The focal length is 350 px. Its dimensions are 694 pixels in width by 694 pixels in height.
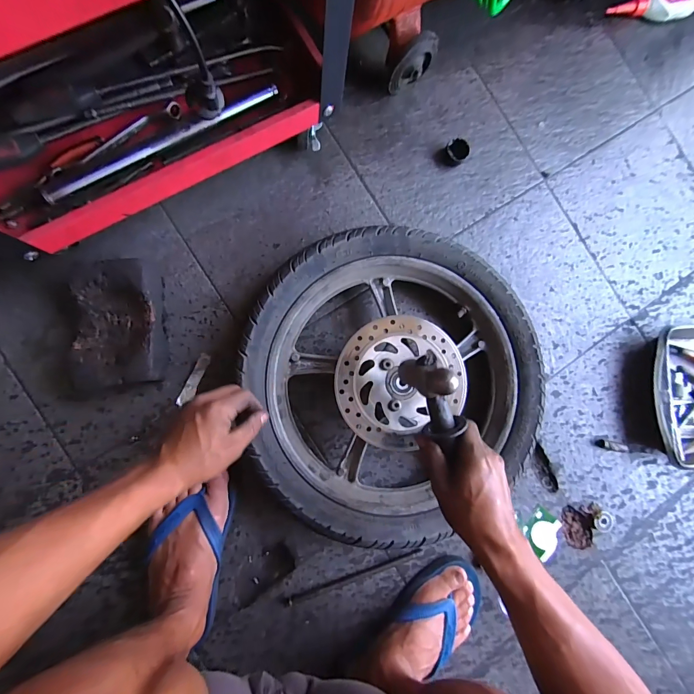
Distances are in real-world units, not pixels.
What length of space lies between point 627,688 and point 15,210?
0.813 meters

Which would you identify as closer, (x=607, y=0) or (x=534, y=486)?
(x=534, y=486)

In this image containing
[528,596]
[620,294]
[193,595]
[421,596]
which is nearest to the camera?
[528,596]

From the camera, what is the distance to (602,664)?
0.290 m

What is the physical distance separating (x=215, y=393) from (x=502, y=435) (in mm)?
409

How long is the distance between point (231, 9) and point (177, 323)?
44.2 cm

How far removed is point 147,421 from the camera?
1.678 feet

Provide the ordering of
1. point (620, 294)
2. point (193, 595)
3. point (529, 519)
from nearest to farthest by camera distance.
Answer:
point (193, 595) < point (529, 519) < point (620, 294)

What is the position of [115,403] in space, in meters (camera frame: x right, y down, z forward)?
(-0.335, 0.081, 0.502)

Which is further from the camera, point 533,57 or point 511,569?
point 533,57

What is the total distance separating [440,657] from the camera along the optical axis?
492 mm

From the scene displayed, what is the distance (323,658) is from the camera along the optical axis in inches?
20.73

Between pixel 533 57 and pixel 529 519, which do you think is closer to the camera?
pixel 529 519

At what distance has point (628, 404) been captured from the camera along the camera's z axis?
2.060 ft

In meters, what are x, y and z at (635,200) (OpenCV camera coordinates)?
(0.538, -0.273, 0.649)

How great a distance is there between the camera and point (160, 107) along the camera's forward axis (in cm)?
47.0

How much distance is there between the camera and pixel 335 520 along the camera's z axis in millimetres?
467

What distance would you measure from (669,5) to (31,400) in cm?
130.4

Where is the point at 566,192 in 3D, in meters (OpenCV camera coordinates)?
(0.400, -0.282, 0.634)

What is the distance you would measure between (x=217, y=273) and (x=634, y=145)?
0.801 metres

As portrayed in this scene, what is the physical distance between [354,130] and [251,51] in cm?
18.2

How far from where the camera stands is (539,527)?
57.3cm

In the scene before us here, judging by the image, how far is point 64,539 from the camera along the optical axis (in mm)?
276
